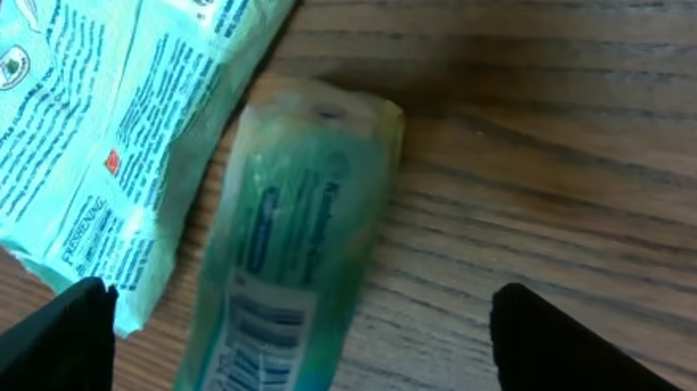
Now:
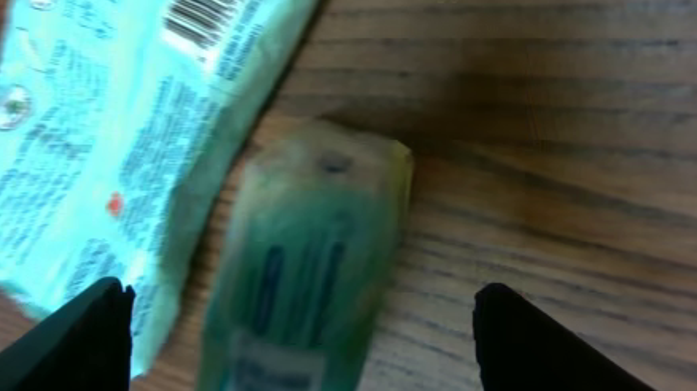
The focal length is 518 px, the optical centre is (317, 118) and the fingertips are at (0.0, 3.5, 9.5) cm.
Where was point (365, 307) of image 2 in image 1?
[356, 248]
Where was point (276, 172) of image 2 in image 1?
[272, 116]
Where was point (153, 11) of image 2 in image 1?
out of view
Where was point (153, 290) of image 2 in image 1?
[149, 244]
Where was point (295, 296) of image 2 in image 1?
[289, 235]
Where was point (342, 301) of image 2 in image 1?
[335, 240]
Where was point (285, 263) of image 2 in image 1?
[280, 202]
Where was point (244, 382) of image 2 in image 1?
[238, 319]
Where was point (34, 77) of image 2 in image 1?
[31, 36]
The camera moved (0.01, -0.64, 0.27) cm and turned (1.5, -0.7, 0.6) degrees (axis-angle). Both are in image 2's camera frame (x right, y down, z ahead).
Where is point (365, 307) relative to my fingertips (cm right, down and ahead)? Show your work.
Match in image 1: (356, 248)
Lens distortion: small
Without the rotation = (356, 248) rotated by (-1.5, 0.7, -0.6) degrees = (364, 262)
Parallax in y = 262 - 307 = -45 px
Pixels from centre = 262 - 118 = 144 px
Depth = (focal length * move down - pixels from centre * move ahead) / parallax = (518 * (-0.64) - 144 * 0.27) / (-45) = (-331.52 - 38.88) / (-45) = -370.4 / (-45) = 8.2 cm
Right of the camera = (x - centre x) * depth / focal length = (365 - 317) * 8.2 / 518 = 0.8 cm
Down from the camera = (y - centre y) * depth / focal length = (307 - 118) * 8.2 / 518 = 3.0 cm
Offset = (right, down, depth) - fingertips = (0.8, 3.0, 8.2) - (0.0, 3.5, 9.5) = (0.8, -0.5, -1.3) cm
If I closed now, would that point be between the fingertips? yes
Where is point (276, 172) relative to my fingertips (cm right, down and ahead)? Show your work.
Match in image 1: (272, 116)
Lens distortion: small
Without the rotation = (272, 116) rotated by (-1.5, 0.7, -0.6) degrees = (278, 130)
Parallax in y = 130 - 172 = -42 px
Pixels from centre = 130 - 118 = 12 px
Depth = (focal length * move down - pixels from centre * move ahead) / parallax = (518 * (-0.64) - 12 * 0.27) / (-42) = (-331.52 - 3.24) / (-42) = -334.76 / (-42) = 8.0 cm
Right of the camera = (x - centre x) * depth / focal length = (276 - 317) * 8.0 / 518 = -0.6 cm
Down from the camera = (y - centre y) * depth / focal length = (172 - 118) * 8.0 / 518 = 0.8 cm
Offset = (right, down, depth) - fingertips = (-0.6, 0.8, 8.0) - (0.0, 3.5, 9.5) = (-0.6, -2.7, -1.5) cm
If I closed now, would that point be between the fingertips? no
